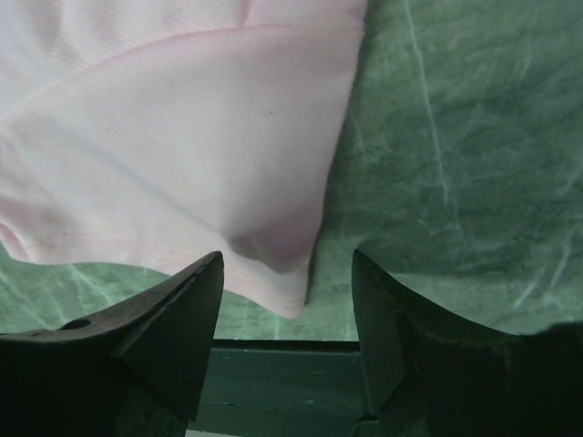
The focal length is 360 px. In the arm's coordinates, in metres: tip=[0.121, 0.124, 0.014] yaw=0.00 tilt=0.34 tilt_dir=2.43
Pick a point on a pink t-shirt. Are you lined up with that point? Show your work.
Pink t-shirt: pixel (170, 127)
Where the gripper would land: (288, 255)
Gap right in the picture ≈ -0.040 m
Gap up in the picture ≈ 0.055 m
Picture right, in the arm's axes = (cos(yaw), sin(yaw)) = (cos(0.00), sin(0.00)) = (1.000, 0.000)
Picture up, in the arm's axes = (-sin(yaw), cos(yaw)) = (0.000, 1.000)
Move = gap right × picture right + gap up × picture up = -0.040 × (1.000, 0.000) + 0.055 × (0.000, 1.000) = (-0.040, 0.055) m
New position = tip + move = (0.121, 0.124) + (-0.040, 0.055) = (0.081, 0.179) m
Length of the move = √((-0.040)² + 0.055²) = 0.068 m
Lined up (within 0.02 m)? 0.068 ≥ 0.02, so no
